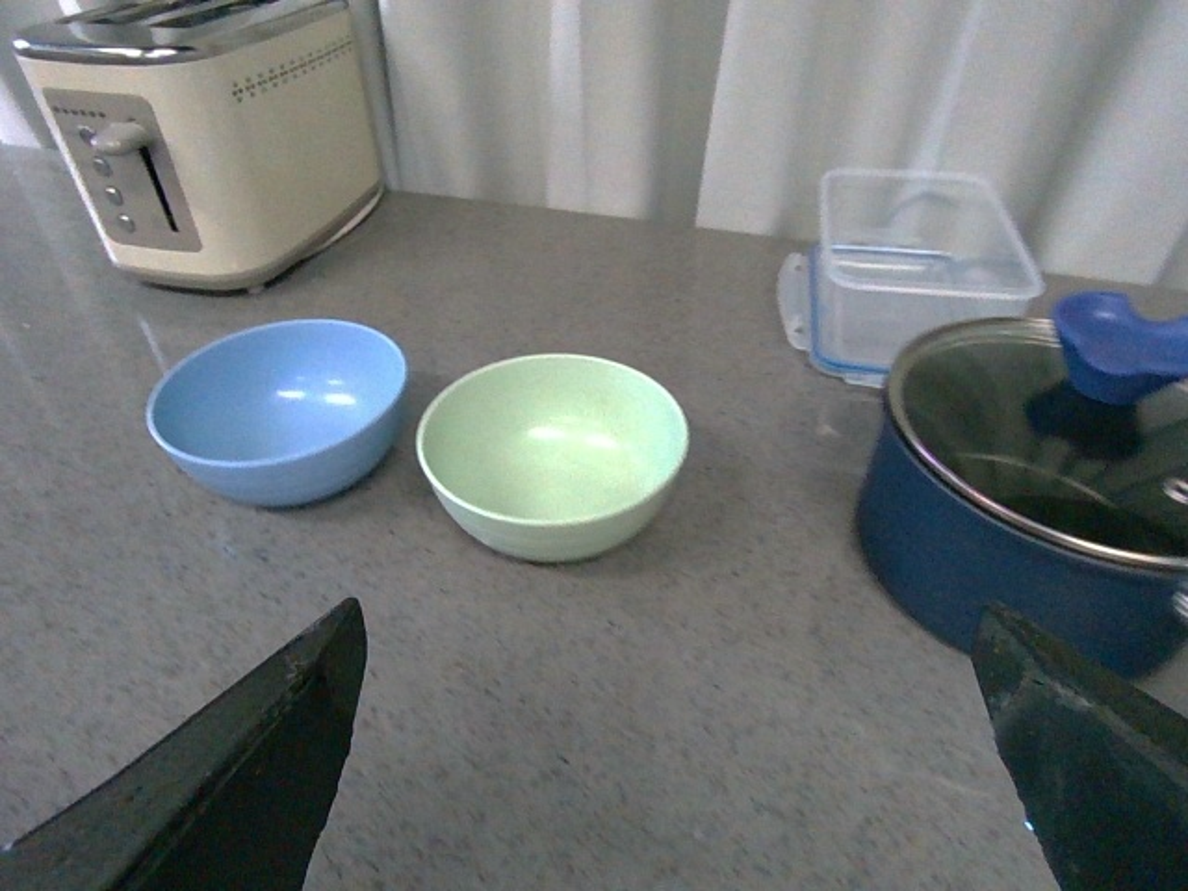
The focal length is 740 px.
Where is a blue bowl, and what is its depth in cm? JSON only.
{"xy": [279, 416], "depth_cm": 43.5}
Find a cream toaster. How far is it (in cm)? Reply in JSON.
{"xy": [208, 119], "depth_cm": 48.7}
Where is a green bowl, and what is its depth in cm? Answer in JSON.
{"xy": [554, 453], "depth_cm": 41.5}
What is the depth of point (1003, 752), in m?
0.09
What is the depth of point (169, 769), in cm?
6.8
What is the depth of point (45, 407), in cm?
46.8
